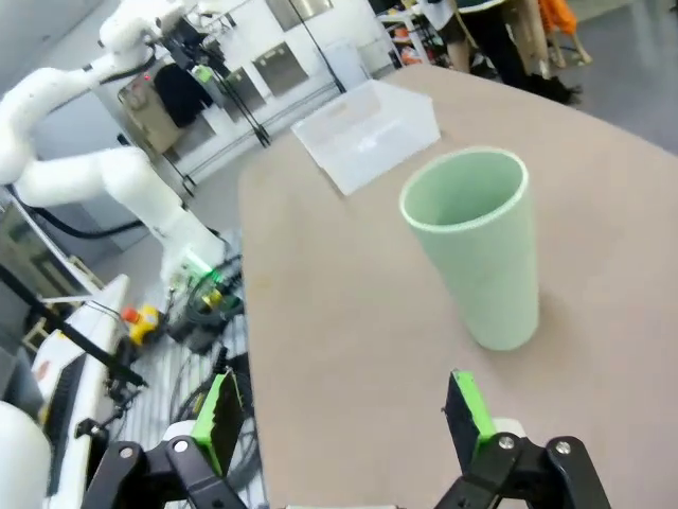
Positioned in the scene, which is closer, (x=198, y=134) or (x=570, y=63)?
(x=570, y=63)

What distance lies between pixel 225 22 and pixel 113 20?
3.22 metres

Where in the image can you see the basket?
[366,132]

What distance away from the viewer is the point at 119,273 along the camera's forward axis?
137.53 inches

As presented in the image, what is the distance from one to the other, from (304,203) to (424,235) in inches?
18.28

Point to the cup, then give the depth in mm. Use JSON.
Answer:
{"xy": [477, 244], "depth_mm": 216}

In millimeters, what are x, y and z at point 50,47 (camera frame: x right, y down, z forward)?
(-3039, -2312, 2690)

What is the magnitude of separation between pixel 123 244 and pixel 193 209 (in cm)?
132.3

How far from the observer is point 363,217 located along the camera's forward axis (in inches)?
21.79

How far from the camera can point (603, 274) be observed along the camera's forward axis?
0.31 metres

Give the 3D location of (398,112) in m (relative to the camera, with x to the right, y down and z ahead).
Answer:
(0.120, -0.323, 0.751)

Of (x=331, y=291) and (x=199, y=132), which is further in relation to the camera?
(x=199, y=132)

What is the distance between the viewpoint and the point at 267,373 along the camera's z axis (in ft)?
1.41

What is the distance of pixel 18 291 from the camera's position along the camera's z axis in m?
0.47

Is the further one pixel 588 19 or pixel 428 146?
pixel 588 19

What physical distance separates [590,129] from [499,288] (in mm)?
379

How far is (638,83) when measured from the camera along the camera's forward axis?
1665 millimetres

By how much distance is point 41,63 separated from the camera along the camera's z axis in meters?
2.73

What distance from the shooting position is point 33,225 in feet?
2.32
